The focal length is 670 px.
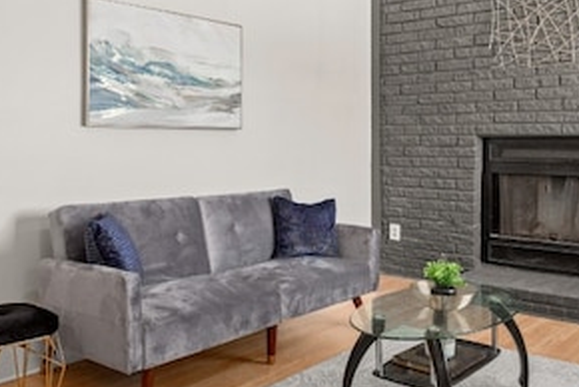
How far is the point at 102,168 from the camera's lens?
3487mm

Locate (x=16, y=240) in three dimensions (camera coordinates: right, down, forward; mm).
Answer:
(-1300, 221, 3135)

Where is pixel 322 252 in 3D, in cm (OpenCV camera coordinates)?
(19, 35, 408)

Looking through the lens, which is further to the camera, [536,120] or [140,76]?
[536,120]

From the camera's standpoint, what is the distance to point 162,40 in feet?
12.2

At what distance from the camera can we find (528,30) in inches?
187

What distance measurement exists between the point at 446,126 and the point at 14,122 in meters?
3.24

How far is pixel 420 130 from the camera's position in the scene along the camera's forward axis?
5304 mm

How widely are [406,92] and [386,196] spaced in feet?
2.80

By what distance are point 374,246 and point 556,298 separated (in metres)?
1.25

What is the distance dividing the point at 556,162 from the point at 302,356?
2417 millimetres

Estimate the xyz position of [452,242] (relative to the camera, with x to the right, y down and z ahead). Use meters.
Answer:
(1.21, 0.36, 5.20)

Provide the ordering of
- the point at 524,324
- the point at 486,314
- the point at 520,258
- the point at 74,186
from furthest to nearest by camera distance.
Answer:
the point at 520,258 → the point at 524,324 → the point at 74,186 → the point at 486,314

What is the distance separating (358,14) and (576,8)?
5.17 feet

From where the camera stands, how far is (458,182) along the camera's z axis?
16.9ft

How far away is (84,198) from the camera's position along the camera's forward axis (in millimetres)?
3420

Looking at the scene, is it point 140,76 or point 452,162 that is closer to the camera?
point 140,76

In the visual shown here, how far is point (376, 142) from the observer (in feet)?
18.1

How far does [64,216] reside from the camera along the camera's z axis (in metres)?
3.09

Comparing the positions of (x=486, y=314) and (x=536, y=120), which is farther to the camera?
(x=536, y=120)

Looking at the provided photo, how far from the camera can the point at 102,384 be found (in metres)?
3.11

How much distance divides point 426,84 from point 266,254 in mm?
2064

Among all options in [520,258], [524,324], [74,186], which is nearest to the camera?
[74,186]
